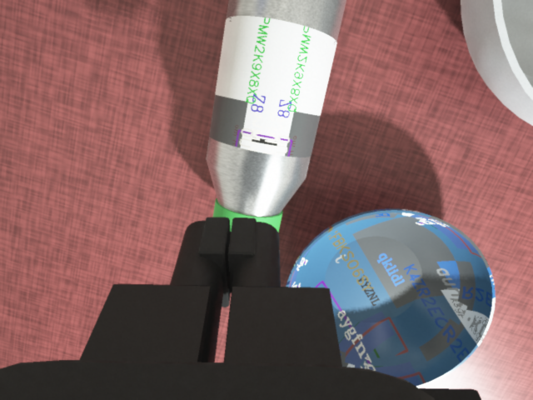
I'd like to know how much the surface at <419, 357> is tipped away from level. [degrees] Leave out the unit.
54
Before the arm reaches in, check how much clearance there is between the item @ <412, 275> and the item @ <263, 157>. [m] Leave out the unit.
0.012
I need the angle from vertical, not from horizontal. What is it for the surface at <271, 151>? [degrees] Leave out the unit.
74
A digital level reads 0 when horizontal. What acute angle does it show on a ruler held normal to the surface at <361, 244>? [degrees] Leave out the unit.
90
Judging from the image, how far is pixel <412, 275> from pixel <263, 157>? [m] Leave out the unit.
0.106
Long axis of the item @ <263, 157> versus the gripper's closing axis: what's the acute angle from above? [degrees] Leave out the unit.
80
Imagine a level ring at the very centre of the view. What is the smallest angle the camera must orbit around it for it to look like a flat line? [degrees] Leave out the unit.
74
